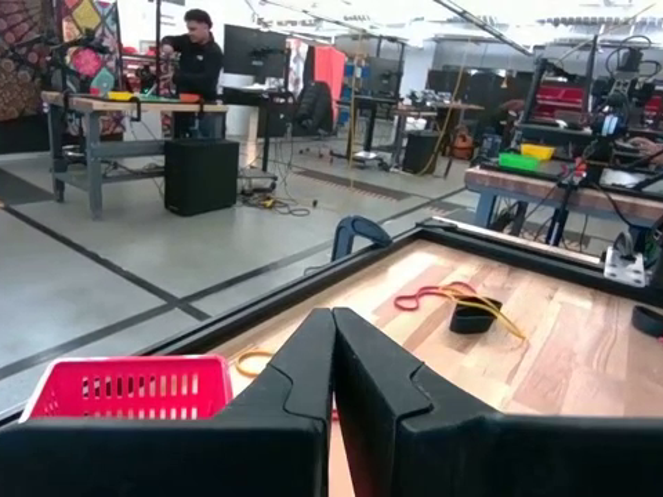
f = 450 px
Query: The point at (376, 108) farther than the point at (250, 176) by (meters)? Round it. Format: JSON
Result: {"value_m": 0.9}
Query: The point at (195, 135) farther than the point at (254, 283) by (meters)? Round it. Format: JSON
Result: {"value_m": 1.0}
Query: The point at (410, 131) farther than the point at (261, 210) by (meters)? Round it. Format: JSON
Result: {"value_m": 1.4}
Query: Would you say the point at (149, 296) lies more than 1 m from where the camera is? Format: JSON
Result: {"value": true}
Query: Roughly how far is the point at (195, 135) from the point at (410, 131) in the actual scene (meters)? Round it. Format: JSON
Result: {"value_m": 2.7}
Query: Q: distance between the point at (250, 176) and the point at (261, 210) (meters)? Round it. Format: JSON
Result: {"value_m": 0.7}
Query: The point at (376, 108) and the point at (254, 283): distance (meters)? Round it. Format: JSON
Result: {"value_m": 3.5}
